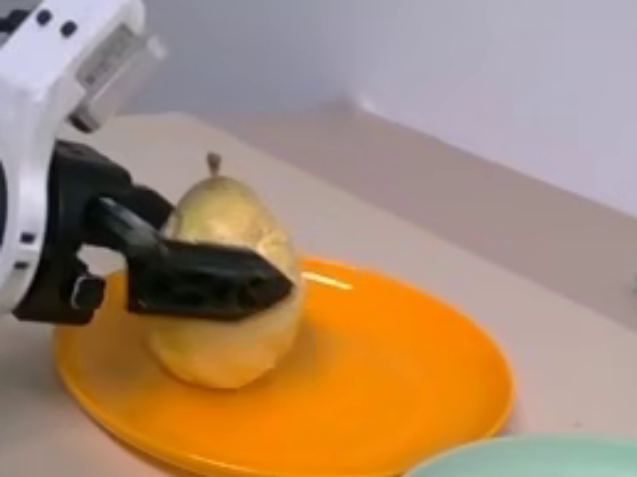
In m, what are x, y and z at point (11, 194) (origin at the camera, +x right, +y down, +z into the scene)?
(-0.102, -0.015, 0.319)

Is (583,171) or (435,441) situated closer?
(435,441)

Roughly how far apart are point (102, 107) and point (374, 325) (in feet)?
0.588

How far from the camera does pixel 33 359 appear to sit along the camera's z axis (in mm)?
409

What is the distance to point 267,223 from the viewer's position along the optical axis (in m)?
0.397

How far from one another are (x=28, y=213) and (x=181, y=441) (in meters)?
0.103

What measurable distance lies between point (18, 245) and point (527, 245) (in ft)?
1.248

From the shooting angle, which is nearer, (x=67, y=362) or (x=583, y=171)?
(x=67, y=362)

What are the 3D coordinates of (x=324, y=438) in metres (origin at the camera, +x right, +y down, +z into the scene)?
(0.002, 0.078, 0.378)

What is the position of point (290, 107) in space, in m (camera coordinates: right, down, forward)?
(-0.028, -0.120, 0.933)

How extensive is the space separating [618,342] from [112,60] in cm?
29.7

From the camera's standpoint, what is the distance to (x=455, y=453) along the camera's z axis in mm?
350

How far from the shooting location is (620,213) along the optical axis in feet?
2.320

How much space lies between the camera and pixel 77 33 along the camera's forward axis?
0.329m

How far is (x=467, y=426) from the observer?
0.388 metres

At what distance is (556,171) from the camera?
0.750 meters

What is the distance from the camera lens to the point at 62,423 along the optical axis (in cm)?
36.6

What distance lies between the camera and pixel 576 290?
1.849 feet

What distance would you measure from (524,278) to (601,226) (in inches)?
5.16

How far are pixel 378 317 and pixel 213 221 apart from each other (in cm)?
12.3
